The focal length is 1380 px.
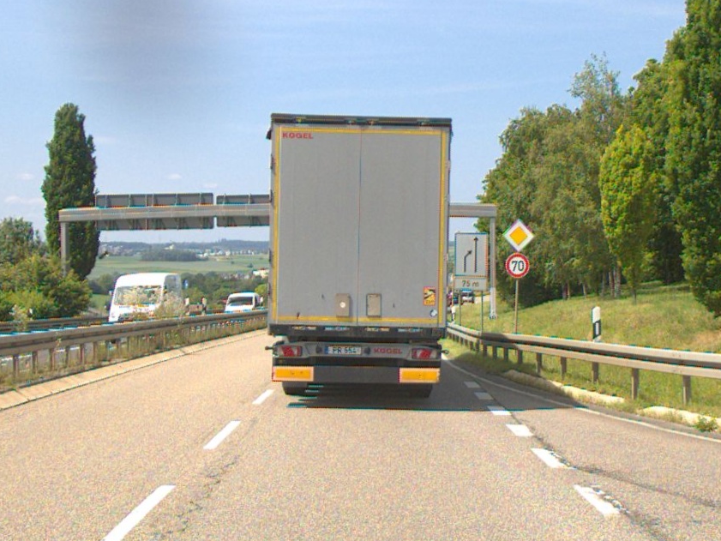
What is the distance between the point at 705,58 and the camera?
32.5 metres

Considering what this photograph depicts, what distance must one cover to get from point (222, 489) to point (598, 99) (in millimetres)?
54595

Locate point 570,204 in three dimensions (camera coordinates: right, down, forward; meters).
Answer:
(9.59, -2.86, 63.13)

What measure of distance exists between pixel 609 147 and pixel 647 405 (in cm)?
3481

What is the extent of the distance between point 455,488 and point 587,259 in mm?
54173

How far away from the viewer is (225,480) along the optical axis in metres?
11.9

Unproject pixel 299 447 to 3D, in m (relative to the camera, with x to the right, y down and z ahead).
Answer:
(-0.64, 1.78, 14.67)

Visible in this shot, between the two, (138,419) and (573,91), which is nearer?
(138,419)

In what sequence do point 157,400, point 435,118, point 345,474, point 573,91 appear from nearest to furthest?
1. point 345,474
2. point 435,118
3. point 157,400
4. point 573,91

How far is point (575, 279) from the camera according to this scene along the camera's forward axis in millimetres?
77287

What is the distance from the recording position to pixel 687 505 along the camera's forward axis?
10.6m

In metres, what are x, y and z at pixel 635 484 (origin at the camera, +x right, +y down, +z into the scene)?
(2.40, 1.78, 11.99)

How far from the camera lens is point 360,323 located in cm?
1914

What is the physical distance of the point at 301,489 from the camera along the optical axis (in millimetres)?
11314

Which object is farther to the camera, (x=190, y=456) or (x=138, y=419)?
(x=138, y=419)

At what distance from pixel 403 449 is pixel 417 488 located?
3013 mm

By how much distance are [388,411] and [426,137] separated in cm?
367

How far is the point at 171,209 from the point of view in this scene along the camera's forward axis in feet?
263

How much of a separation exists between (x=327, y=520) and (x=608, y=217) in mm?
44476

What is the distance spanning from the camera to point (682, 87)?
32665 millimetres

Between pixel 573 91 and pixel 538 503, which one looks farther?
pixel 573 91

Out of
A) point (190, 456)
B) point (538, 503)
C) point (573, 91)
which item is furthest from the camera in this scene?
point (573, 91)

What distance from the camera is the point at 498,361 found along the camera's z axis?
31.3 metres
